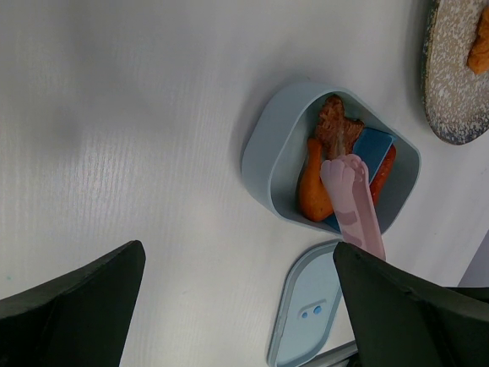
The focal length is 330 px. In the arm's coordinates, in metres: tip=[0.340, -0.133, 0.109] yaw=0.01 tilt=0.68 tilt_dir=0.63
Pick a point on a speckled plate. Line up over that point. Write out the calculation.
Speckled plate: pixel (464, 101)
Going straight down, the gripper lands at: (162, 176)
Error right in the image ≈ 0.363 m
Error up in the image ≈ 0.019 m
Image right, in the arm's axes = (cos(yaw), sin(yaw)) = (cos(0.01), sin(0.01)) = (1.000, 0.010)
Image up, in the arm's axes = (-sin(yaw), cos(yaw)) = (-0.010, 1.000)
Move = error right × image right + error up × image up = 0.363 × (1.000, 0.010) + 0.019 × (-0.010, 1.000) = (0.363, 0.023) m
New position = tip + move = (0.340, -0.133) + (0.363, 0.023) = (0.703, -0.110) m
Length of the move = √(0.363² + 0.023²) = 0.364 m
Lined up before moving (within 0.02 m)? 0.364 ≥ 0.02, so no
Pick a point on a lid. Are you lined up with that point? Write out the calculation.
Lid: pixel (312, 292)
Going straight down, the gripper lands at: (162, 176)
Error right in the image ≈ 0.161 m
Error up in the image ≈ -0.180 m
Image right, in the arm's axes = (cos(yaw), sin(yaw)) = (cos(0.01), sin(0.01)) = (1.000, 0.010)
Image up, in the arm's axes = (-sin(yaw), cos(yaw)) = (-0.010, 1.000)
Move = error right × image right + error up × image up = 0.161 × (1.000, 0.010) + (-0.180) × (-0.010, 1.000) = (0.163, -0.178) m
New position = tip + move = (0.340, -0.133) + (0.163, -0.178) = (0.503, -0.311) m
Length of the move = √(0.163² + (-0.178)²) = 0.241 m
Lined up (within 0.02 m)? 0.241 ≥ 0.02, so no
